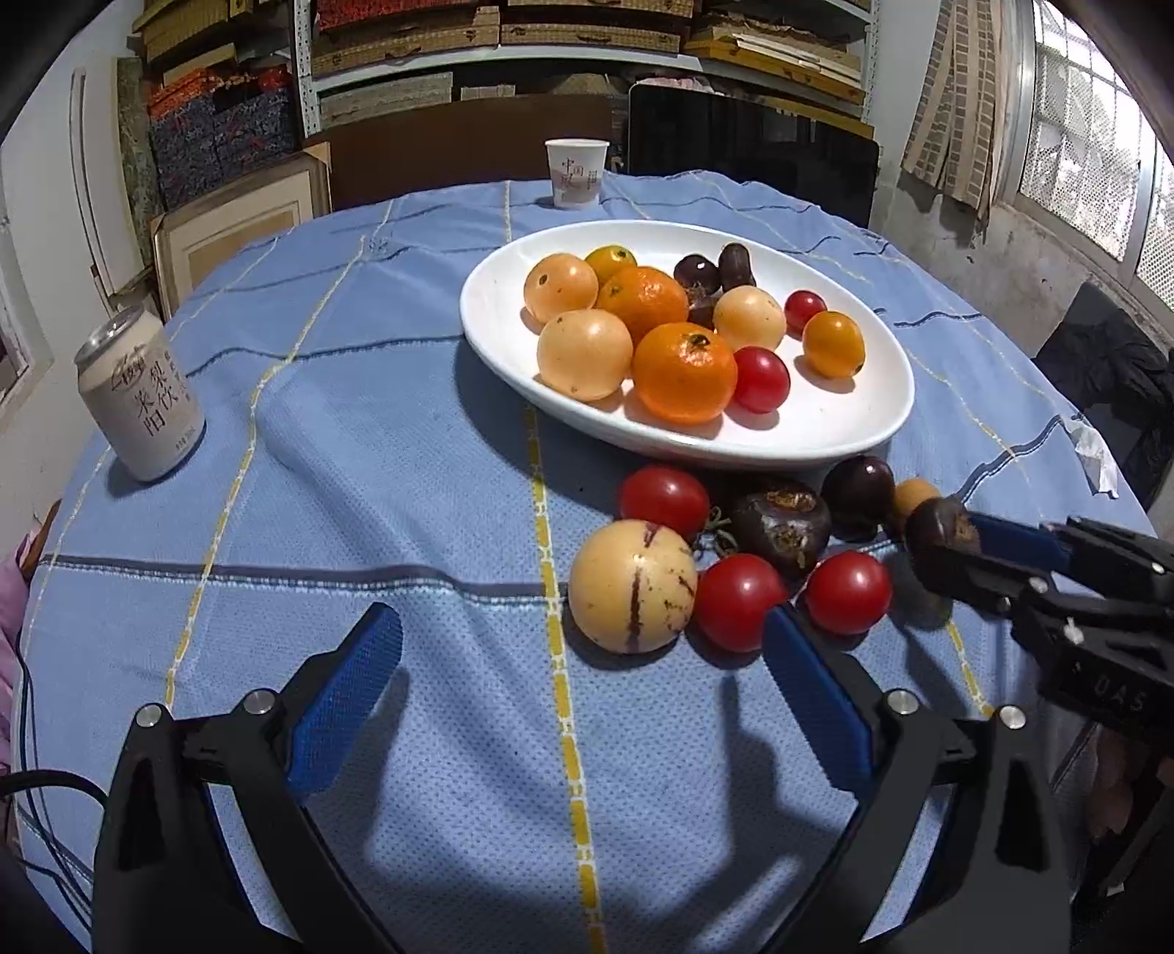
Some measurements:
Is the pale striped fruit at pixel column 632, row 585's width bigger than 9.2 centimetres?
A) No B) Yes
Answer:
A
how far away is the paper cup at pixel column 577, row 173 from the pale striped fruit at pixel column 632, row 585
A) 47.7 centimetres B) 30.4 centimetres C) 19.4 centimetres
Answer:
A
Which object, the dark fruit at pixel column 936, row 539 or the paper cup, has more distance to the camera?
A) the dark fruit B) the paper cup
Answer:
B
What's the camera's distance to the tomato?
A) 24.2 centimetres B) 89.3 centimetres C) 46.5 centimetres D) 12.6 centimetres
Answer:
D
